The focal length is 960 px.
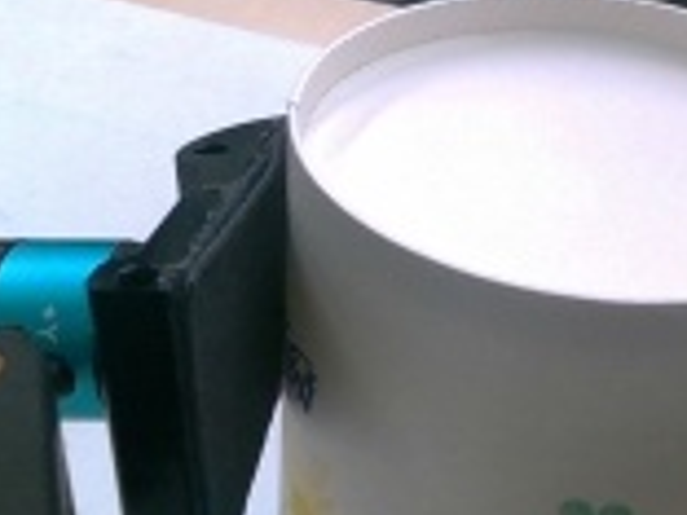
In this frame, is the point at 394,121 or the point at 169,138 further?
the point at 169,138

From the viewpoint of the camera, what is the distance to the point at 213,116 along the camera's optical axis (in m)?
0.459

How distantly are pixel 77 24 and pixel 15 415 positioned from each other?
1.649 feet

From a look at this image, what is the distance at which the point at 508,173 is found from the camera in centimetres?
8.8

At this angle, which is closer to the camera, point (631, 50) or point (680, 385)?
point (680, 385)

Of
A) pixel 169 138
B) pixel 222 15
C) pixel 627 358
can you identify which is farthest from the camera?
pixel 222 15

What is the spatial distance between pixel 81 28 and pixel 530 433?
0.500 meters

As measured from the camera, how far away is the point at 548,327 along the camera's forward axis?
0.073m

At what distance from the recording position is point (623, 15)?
106 mm

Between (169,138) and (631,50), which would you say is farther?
(169,138)

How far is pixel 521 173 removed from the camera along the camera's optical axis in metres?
0.088

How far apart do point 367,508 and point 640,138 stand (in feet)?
0.144

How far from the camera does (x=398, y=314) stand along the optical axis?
0.079m

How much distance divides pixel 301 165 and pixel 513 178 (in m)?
0.019

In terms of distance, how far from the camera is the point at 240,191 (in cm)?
8.9

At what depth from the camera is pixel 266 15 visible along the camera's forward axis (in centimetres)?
57.7

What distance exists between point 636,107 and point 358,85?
0.029 meters

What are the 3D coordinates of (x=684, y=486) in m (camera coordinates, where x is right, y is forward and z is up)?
(0.029, 0.078, -0.019)

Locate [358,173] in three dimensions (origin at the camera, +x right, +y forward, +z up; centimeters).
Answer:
(0.2, 8.7, 0.8)

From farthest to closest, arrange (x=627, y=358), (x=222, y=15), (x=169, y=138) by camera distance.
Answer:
1. (x=222, y=15)
2. (x=169, y=138)
3. (x=627, y=358)

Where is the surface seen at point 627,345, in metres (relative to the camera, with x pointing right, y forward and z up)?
(0.022, 0.072, -0.007)

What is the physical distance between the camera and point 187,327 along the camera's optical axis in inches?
3.06
